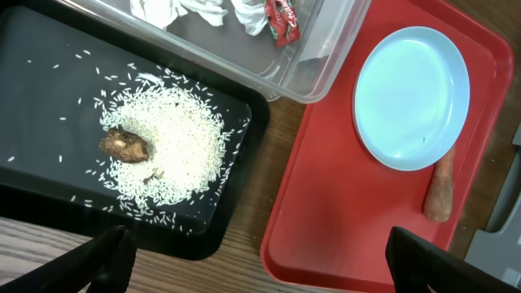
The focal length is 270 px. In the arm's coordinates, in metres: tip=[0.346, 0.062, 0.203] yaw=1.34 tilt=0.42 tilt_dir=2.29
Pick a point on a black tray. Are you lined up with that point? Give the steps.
Black tray: at (42, 41)
Going straight down, the gripper lands at: (212, 156)
Error right in the image ≈ -0.155 m
Error up in the image ≈ 0.113 m
Image right, in the arm's axes = (cos(yaw), sin(yaw)) = (cos(1.34), sin(1.34)) = (0.229, 0.973)
Image up, in the arm's axes = (-sin(yaw), cos(yaw)) = (-0.973, 0.229)
Move = error right · image right + error up · image up = -0.155 · (0.229, 0.973) + 0.113 · (-0.973, 0.229) = (-0.145, -0.125) m
New position = tip + move = (0.346, 0.062) + (-0.145, -0.125) = (0.201, -0.063) m
Distance to move = √((-0.145)² + (-0.125)²) = 0.191 m
Lined up (within 0.02 m)? 0.191 ≥ 0.02, so no
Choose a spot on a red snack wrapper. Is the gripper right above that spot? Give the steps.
Red snack wrapper: at (281, 19)
Going straight down, the gripper lands at: (212, 156)
Error right in the image ≈ 0.066 m
Error up in the image ≈ 0.142 m
Image right, in the arm's axes = (cos(yaw), sin(yaw)) = (cos(1.34), sin(1.34)) = (0.229, 0.973)
Image up, in the arm's axes = (-sin(yaw), cos(yaw)) = (-0.973, 0.229)
Move = error right · image right + error up · image up = 0.066 · (0.229, 0.973) + 0.142 · (-0.973, 0.229) = (-0.123, 0.097) m
New position = tip + move = (0.346, 0.062) + (-0.123, 0.097) = (0.223, 0.159) m
Distance to move = √((-0.123)² + 0.097²) = 0.157 m
Lined up (within 0.02 m)? 0.157 ≥ 0.02, so no
